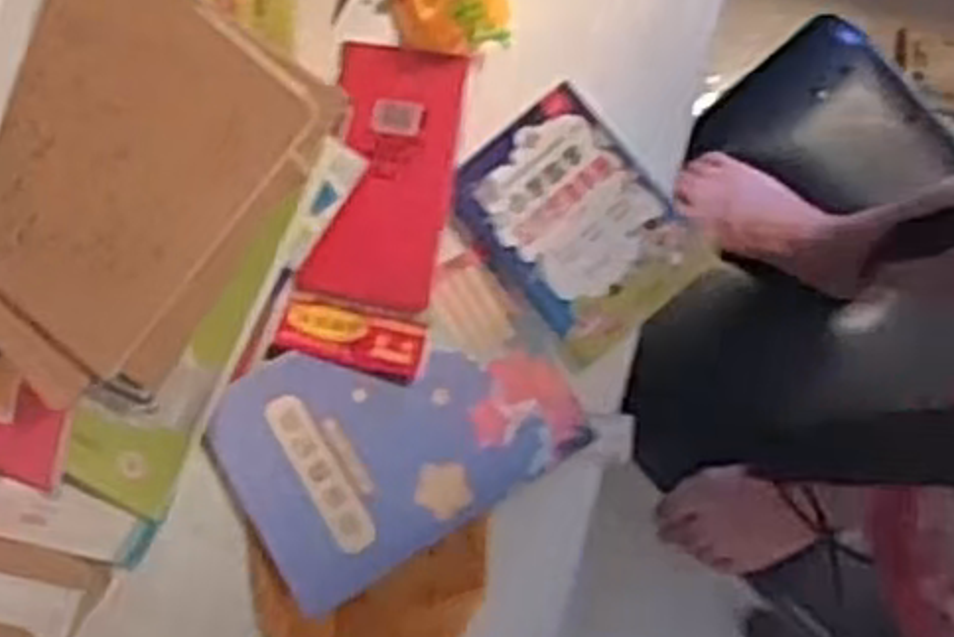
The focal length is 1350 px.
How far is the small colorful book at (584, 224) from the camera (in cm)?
85.1
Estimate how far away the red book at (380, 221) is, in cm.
84.6
